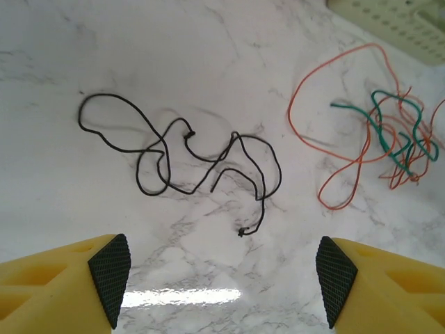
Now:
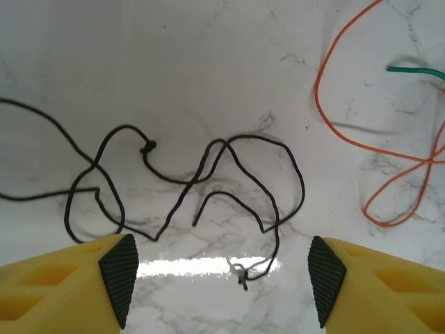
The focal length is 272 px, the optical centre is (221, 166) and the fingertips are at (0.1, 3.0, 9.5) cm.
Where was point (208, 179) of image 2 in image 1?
[222, 161]
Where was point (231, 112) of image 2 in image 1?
[238, 120]
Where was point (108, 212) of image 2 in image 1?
[161, 174]
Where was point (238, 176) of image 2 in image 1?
[242, 160]
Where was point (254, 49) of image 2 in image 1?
[254, 84]
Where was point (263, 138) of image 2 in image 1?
[257, 138]
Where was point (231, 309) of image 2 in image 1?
[231, 258]
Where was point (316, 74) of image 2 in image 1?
[288, 103]
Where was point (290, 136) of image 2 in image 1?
[272, 140]
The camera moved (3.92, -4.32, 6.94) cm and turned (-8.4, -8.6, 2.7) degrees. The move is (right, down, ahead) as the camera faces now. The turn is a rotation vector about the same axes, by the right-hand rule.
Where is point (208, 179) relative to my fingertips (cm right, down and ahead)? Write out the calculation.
Same point in image 1: (222, 161)
Lens distortion: small
Without the rotation = (222, 161) rotated by (8.4, 8.6, -2.7) degrees = (262, 119)
Parallax in y = 119 - 179 = -60 px
Pixels from centre = 119 - 166 = -47 px
Depth = (focal length * move down - pixels from centre * move ahead) / parallax = (272 * (-4.32) - (-47) * 6.94) / (-60) = (-1175.04 - (-326.18)) / (-60) = -848.86 / (-60) = 14.1 cm
Right of the camera = (x - centre x) * depth / focal length = (208 - 221) * 14.1 / 272 = -0.7 cm
Down from the camera = (y - centre y) * depth / focal length = (179 - 166) * 14.1 / 272 = 0.7 cm
From the fingertips = (right, down, depth) - fingertips = (-0.7, 0.7, 14.1) - (0.1, 3.0, 9.5) = (-0.8, -2.3, 4.6) cm
If I closed now, would that point be between the fingertips? no
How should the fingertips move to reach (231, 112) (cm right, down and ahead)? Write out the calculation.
Same point in image 1: (238, 120)
Lens distortion: small
Without the rotation = (238, 120) rotated by (8.4, 8.6, -2.7) degrees = (278, 74)
Parallax in x = 278 - 231 = 47 px
Pixels from centre = 278 - 221 = 57 px
Depth = (focal length * move right - pixels from centre * move ahead) / parallax = (272 * 3.92 - 57 * 6.94) / 47 = (1066.24 - 395.58) / 47 = 670.66 / 47 = 14.3 cm
Right of the camera = (x - centre x) * depth / focal length = (231 - 221) * 14.3 / 272 = 0.5 cm
Down from the camera = (y - centre y) * depth / focal length = (112 - 166) * 14.3 / 272 = -2.8 cm
From the fingertips = (right, down, depth) - fingertips = (0.5, -2.8, 14.3) - (0.1, 3.0, 9.5) = (0.4, -5.8, 4.8) cm
If I closed now, would that point be between the fingertips? no
